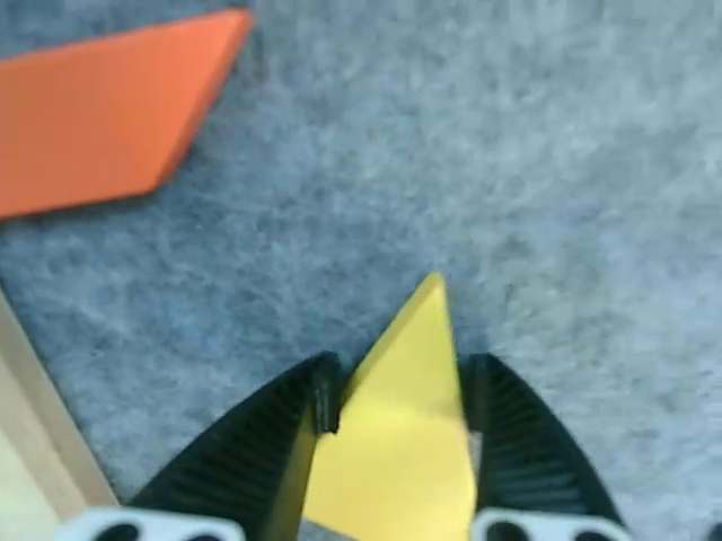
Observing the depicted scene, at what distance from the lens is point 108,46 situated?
0.269ft

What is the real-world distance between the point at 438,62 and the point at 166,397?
9.4 cm

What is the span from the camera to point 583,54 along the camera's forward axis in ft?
0.287

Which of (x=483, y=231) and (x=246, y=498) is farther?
(x=483, y=231)

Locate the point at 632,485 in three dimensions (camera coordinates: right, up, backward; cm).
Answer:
(6.5, -5.4, -12.9)

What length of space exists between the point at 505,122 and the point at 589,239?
1.16 inches

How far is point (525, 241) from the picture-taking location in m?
0.102

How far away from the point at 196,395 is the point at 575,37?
0.107m

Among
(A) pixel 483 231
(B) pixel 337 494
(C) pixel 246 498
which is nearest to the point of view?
(C) pixel 246 498

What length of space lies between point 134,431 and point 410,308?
75 millimetres

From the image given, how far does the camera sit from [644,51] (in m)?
0.087

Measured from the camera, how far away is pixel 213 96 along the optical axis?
0.091 m

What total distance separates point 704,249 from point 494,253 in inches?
1.63

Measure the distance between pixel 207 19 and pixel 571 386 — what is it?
0.104 metres

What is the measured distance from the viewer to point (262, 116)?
0.093 meters

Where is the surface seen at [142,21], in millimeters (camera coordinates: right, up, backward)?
(-39, 43, -87)

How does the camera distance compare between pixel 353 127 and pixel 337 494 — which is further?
pixel 337 494

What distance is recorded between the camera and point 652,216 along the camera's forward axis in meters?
0.099

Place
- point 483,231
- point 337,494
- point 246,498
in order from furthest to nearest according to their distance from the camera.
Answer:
point 337,494 → point 483,231 → point 246,498

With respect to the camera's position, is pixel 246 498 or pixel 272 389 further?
pixel 272 389

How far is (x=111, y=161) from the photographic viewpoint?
3.51 inches

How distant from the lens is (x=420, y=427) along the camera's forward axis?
0.371 feet

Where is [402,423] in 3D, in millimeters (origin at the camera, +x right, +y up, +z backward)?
(6, -34, -113)
